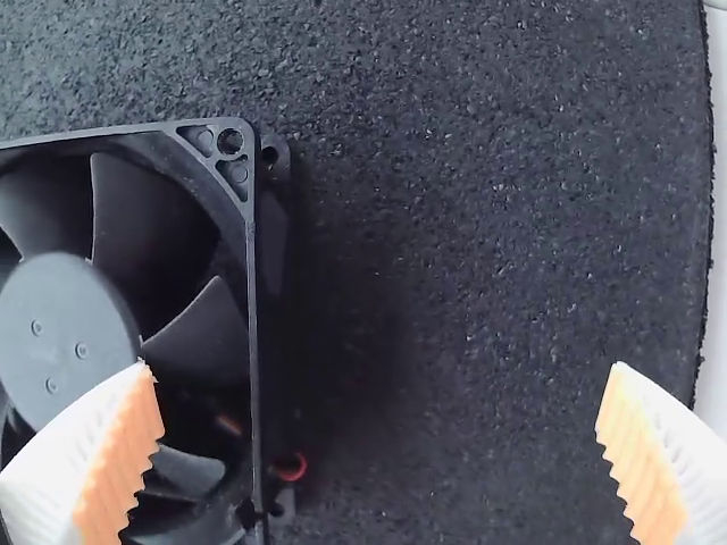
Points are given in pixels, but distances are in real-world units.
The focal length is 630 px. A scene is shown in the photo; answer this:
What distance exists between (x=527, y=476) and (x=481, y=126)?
83 mm

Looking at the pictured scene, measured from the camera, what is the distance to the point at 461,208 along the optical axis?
0.136 metres

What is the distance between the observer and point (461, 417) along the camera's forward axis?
142mm

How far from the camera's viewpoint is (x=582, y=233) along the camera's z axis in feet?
0.441

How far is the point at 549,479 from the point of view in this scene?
142 millimetres

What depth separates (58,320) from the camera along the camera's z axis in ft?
0.379

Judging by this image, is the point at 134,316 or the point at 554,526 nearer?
the point at 134,316

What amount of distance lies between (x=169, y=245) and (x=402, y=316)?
0.054 metres

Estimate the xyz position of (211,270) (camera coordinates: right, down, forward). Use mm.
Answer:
(-32, -3, 123)

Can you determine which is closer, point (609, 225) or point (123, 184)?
point (123, 184)

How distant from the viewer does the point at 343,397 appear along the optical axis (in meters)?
0.144

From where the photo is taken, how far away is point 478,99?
0.133 m

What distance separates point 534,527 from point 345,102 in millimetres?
113

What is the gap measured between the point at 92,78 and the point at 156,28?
0.071ft

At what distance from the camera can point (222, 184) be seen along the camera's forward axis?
10.7cm

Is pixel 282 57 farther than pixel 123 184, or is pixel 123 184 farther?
pixel 282 57

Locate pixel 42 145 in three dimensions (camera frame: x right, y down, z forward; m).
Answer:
(-0.070, -0.030, 0.112)

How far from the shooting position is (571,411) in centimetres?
13.9

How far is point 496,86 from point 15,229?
11.3 centimetres

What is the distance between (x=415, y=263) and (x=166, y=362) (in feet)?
0.190

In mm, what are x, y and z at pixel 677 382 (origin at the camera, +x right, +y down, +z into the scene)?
(76, 24, 136)
